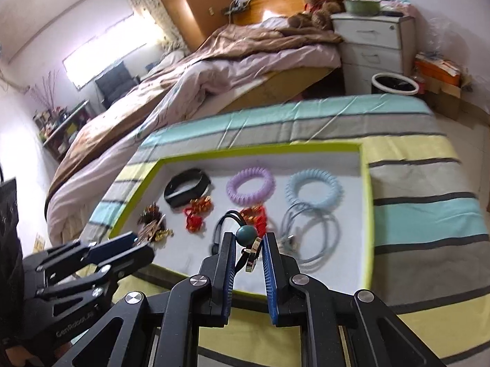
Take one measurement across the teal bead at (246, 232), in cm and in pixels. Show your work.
Actual size: about 1.3 cm
Edge pixels: (240, 245), (251, 225)
Size in pixels = sqrt((251 - 240)^2 + (245 - 225)^2) = 23 px
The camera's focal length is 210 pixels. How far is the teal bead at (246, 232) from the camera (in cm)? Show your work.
Depth = focal length * actual size / size in pixels = 210 * 1.3 / 23 = 11.9 cm
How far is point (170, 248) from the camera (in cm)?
21.9
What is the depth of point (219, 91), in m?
0.807
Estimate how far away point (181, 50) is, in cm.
225.0
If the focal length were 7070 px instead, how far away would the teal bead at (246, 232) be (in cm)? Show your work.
Depth = focal length * actual size / size in pixels = 7070 * 1.3 / 23 = 399.6 cm
